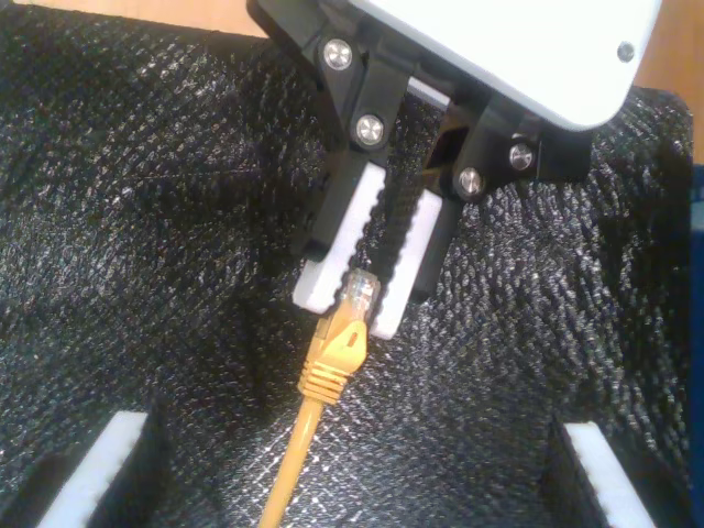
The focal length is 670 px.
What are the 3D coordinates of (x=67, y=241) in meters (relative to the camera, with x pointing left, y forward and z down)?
(0.192, 0.444, -0.013)

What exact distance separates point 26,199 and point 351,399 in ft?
0.826

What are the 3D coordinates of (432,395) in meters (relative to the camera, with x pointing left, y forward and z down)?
(-0.050, 0.461, 0.092)

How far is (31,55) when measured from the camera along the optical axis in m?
0.454

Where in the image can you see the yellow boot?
(334, 363)

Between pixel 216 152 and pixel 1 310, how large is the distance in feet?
0.563

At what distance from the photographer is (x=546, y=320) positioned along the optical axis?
48.1cm

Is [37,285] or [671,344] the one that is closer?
[37,285]

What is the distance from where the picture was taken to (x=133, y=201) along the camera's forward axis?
0.453 m

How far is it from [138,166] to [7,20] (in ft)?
0.438

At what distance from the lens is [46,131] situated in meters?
0.450

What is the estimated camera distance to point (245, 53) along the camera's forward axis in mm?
476

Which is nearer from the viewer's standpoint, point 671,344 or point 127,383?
point 127,383

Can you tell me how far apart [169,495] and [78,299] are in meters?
0.139

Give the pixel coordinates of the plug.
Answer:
(358, 292)

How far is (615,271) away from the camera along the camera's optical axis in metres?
0.497

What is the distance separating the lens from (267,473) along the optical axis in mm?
437

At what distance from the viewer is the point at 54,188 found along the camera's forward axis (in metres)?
0.447
